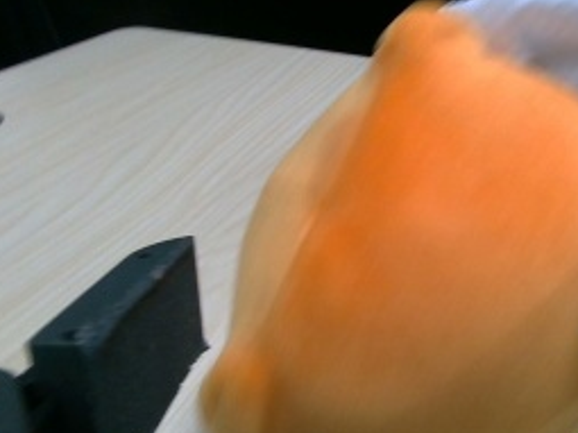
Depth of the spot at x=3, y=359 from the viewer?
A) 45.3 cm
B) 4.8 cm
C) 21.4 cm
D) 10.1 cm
C
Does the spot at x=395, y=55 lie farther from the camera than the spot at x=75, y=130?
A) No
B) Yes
A
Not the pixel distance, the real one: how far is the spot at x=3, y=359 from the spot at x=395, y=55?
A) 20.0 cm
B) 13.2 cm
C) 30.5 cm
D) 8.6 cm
A
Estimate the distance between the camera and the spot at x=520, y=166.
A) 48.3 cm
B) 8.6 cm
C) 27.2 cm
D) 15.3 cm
B
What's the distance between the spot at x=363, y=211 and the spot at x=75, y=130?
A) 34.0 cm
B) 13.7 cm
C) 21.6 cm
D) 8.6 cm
A
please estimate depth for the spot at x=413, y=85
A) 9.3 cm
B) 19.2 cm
A
